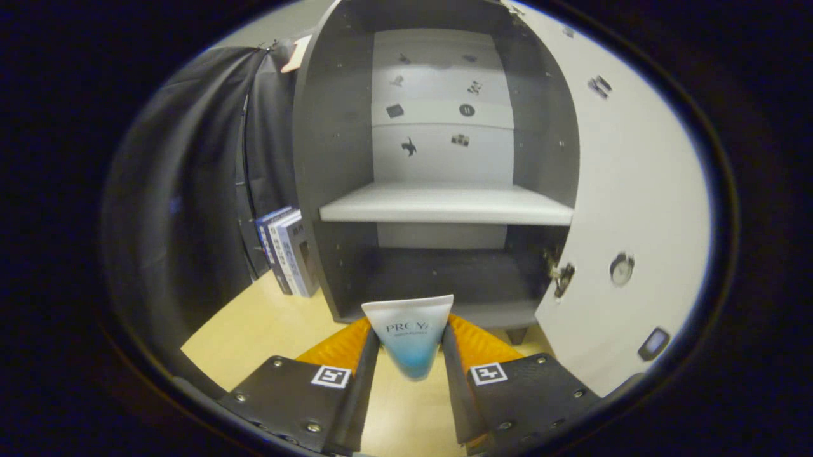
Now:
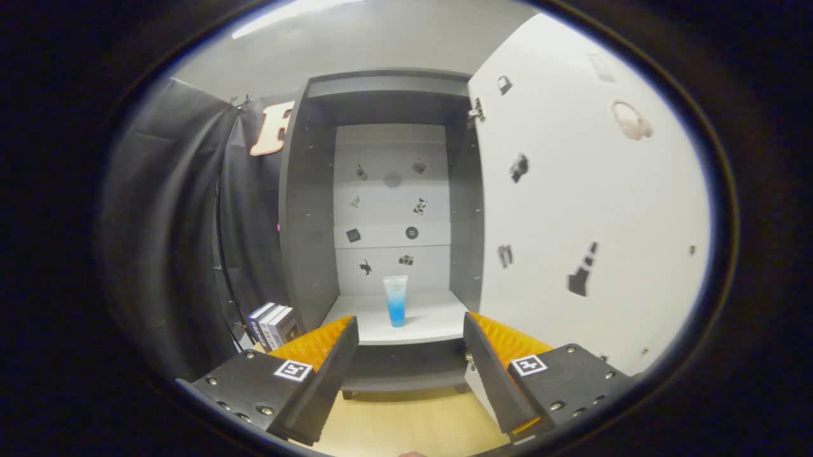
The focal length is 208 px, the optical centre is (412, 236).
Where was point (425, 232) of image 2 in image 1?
[482, 112]
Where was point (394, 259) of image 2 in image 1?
[445, 137]
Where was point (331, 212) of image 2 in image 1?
[369, 90]
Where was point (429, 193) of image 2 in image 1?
[483, 78]
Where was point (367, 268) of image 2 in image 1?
[410, 147]
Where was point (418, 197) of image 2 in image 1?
[471, 80]
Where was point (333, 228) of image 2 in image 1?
[370, 106]
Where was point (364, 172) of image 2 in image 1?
[407, 58]
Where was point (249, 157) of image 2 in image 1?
[279, 76]
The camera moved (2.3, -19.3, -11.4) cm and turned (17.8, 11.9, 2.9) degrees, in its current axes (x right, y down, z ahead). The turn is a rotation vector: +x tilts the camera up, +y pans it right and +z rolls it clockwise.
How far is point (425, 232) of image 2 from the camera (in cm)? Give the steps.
In image 1: (482, 112)
Lens distortion: too large to triangulate
Estimated depth ≈ 62.7 cm
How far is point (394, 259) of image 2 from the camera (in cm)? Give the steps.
In image 1: (445, 137)
Lens distortion: too large to triangulate
Estimated depth ≈ 61.9 cm
